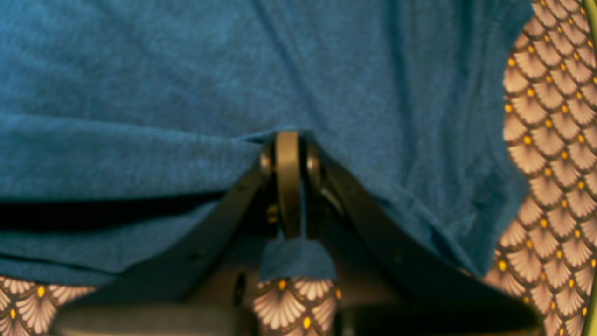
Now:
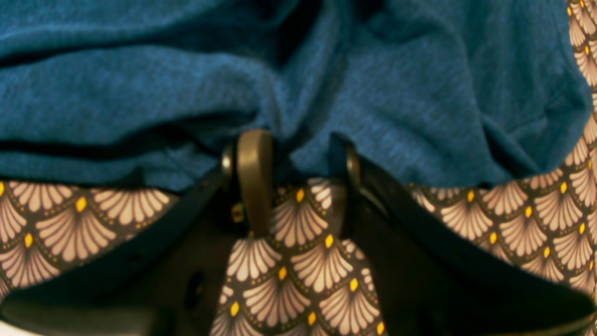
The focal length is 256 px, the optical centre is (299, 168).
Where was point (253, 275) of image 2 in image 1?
out of view
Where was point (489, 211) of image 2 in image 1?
hidden
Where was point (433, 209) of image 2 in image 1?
hidden
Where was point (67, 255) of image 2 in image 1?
out of view
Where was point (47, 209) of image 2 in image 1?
hidden
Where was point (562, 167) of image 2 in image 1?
[498, 249]
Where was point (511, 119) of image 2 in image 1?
[447, 215]
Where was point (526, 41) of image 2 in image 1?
[454, 151]
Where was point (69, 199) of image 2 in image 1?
hidden
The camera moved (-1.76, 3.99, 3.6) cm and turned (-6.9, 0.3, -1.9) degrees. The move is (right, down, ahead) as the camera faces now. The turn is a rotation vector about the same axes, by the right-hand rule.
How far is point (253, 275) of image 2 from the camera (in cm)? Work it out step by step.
Match in image 1: out of view, so can't triangulate
Estimated depth ≈ 12.2 cm
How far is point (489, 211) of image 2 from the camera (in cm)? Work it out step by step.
Match in image 1: hidden, so can't triangulate
Estimated depth ≈ 14.3 cm
